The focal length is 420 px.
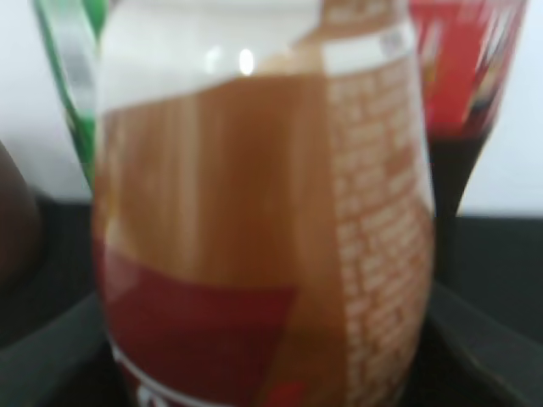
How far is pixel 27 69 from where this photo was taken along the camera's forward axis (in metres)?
0.262

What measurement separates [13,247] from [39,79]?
107mm

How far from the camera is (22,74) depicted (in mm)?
264

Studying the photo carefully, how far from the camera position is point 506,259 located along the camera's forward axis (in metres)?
0.230

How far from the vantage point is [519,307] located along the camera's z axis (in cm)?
20.1

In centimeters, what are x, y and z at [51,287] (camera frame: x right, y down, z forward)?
(-12.4, 5.5, 23.4)

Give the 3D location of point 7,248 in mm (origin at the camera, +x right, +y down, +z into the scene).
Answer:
(-146, 33, 231)

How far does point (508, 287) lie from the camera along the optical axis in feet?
0.701

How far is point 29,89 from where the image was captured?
270 millimetres

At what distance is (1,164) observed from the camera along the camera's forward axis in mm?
229

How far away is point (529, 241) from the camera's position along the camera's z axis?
24.3cm
